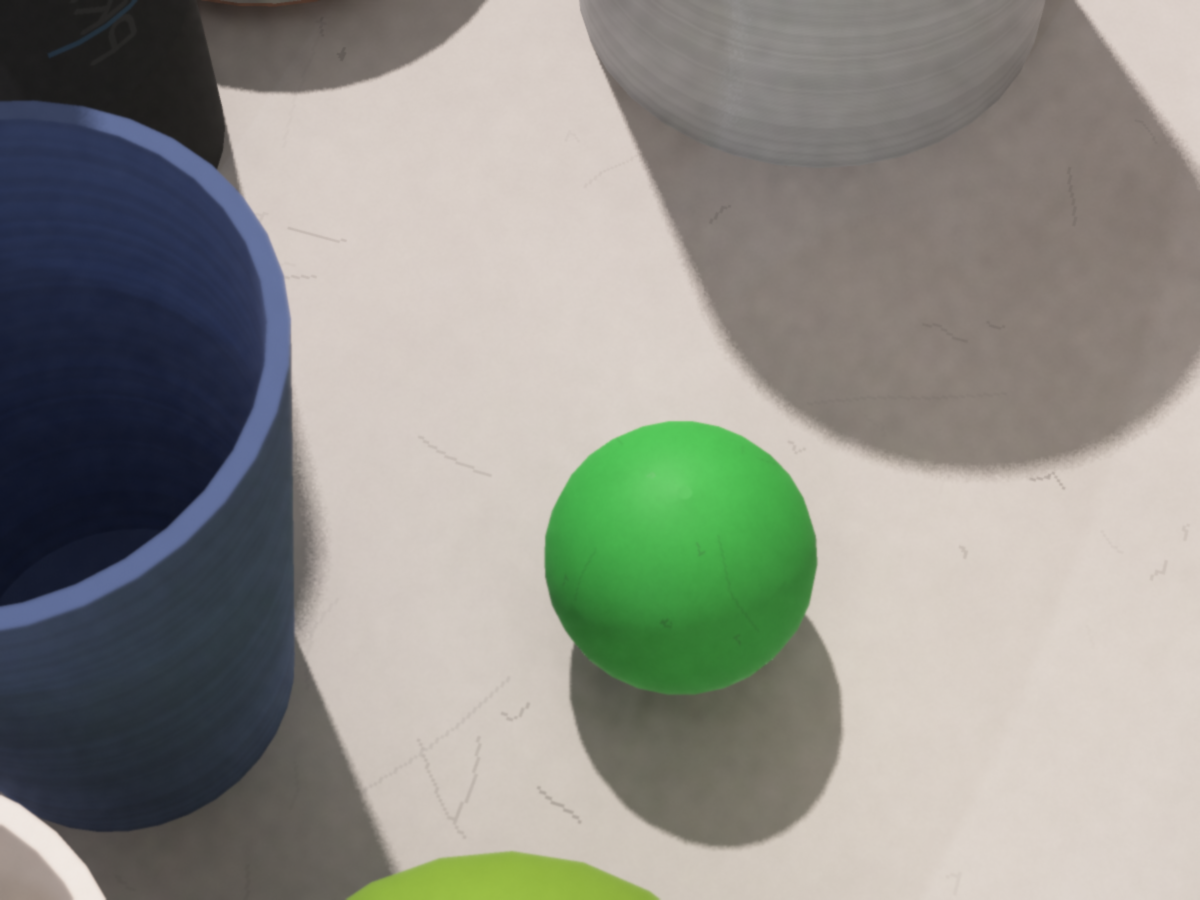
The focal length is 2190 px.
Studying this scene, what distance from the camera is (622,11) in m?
0.397

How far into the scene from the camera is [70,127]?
28.8cm

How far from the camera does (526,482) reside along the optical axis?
37.4 centimetres

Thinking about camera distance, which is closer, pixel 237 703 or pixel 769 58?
pixel 237 703

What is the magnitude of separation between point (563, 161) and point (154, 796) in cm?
14.5

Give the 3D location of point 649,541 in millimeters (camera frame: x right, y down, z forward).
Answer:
(7, 14, 323)

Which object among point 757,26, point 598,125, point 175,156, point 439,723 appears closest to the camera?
point 175,156

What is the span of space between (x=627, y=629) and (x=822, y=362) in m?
0.081

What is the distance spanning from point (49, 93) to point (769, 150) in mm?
130

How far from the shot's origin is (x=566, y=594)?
33.2 centimetres

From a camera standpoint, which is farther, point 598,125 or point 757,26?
point 598,125

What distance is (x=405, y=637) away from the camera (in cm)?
36.0

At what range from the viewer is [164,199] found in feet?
0.959

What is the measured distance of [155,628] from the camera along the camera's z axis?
0.271m

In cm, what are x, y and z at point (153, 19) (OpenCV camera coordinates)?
(-7.4, -7.1, 36.0)

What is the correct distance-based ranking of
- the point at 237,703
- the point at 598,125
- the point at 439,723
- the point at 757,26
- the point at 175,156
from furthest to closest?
the point at 598,125 > the point at 757,26 > the point at 439,723 > the point at 237,703 > the point at 175,156

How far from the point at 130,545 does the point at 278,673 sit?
0.150 ft

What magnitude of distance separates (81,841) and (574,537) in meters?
0.092

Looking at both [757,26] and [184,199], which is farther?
[757,26]

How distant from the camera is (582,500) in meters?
0.331

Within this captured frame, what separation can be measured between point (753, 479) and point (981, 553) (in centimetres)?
5.8

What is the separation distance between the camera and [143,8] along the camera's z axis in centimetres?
35.6

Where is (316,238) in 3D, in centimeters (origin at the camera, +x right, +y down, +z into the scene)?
(-5.2, -3.9, 39.9)
